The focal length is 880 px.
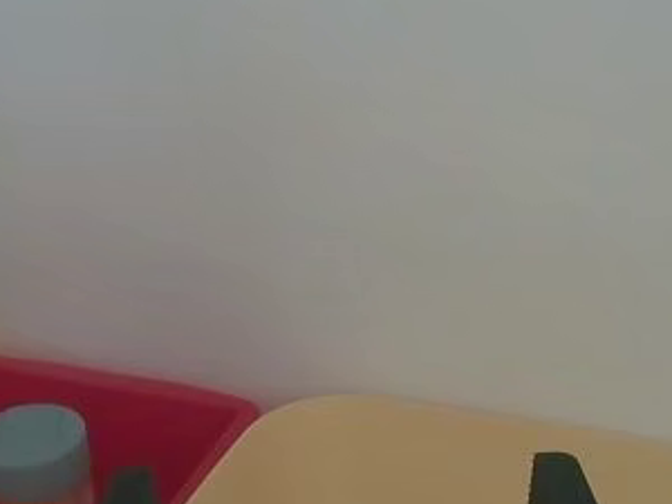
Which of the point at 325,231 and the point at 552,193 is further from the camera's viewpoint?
the point at 325,231

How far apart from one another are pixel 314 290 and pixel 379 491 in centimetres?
10.7

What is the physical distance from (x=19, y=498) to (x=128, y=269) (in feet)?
0.467

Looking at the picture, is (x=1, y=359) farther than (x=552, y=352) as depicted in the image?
Yes

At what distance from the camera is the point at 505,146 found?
1.245 feet

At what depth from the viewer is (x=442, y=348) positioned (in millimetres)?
424

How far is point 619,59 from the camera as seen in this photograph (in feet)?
1.151

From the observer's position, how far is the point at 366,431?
1.409ft

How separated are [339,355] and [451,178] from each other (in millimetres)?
111

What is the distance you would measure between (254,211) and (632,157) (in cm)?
17.5

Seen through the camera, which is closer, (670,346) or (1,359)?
(670,346)

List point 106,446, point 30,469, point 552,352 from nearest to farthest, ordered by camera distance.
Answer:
point 30,469
point 552,352
point 106,446

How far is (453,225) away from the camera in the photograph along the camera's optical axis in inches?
15.76

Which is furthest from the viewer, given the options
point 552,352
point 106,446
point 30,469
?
point 106,446

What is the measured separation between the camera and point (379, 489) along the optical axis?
1.439 ft

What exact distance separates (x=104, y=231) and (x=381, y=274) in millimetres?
153

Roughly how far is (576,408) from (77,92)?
0.937 ft

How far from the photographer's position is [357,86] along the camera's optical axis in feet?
1.287

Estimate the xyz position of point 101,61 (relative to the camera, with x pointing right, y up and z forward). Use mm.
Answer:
(-113, 91, 429)

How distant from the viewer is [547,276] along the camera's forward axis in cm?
39.4

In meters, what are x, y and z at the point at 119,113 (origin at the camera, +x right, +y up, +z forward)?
(-0.106, 0.068, 0.437)

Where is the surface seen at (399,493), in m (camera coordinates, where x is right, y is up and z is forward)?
(0.032, -0.122, 0.436)

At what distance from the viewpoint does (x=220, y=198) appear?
0.436 meters
